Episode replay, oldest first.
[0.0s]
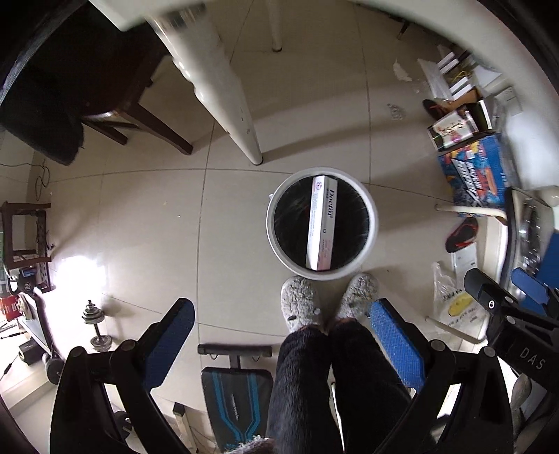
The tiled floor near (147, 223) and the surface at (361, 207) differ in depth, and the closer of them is the surface at (361, 207).
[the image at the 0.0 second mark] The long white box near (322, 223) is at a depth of 46.8 centimeters.
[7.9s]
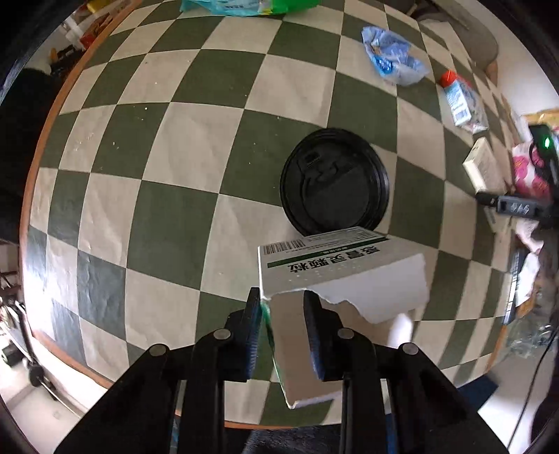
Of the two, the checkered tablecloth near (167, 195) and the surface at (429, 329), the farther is the surface at (429, 329).
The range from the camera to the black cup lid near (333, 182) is 16.2 centimeters.
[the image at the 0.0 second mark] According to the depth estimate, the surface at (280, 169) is 72.2 centimeters from the camera.
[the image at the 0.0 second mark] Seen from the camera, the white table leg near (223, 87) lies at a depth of 25.0 centimeters.
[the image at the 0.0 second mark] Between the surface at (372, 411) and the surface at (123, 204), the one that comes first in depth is the surface at (372, 411).
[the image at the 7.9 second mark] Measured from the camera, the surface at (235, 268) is 16.0 centimeters away.
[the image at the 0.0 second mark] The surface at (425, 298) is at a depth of 73.4 centimeters.
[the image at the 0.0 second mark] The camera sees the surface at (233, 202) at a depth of 73.3 centimeters.
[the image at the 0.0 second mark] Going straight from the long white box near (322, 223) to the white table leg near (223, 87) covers 33.9 centimeters.
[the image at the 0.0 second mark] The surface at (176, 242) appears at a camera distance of 74.8 centimeters.
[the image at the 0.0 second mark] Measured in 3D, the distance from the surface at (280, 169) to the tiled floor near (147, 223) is 57.0 centimeters.
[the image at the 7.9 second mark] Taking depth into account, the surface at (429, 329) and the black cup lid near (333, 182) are 19.1 centimeters apart.
